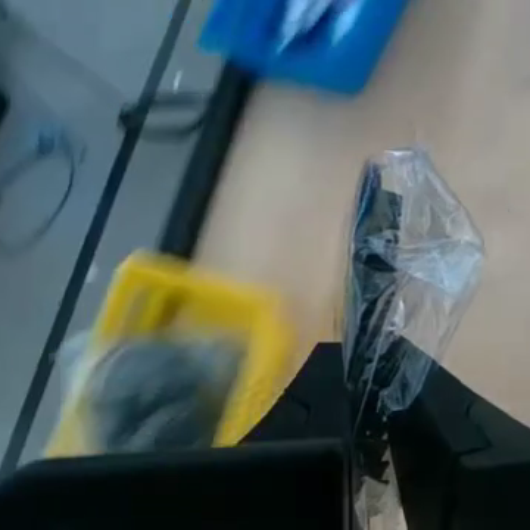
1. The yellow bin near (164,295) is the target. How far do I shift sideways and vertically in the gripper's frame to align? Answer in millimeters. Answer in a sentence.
The in-plane displacement from the gripper axis to the yellow bin near (164,295) amounts to 113 millimeters to the left and 64 millimeters down.
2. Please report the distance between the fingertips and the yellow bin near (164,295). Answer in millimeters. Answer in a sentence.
The yellow bin near (164,295) sits 227 millimeters from the gripper's fingertips.
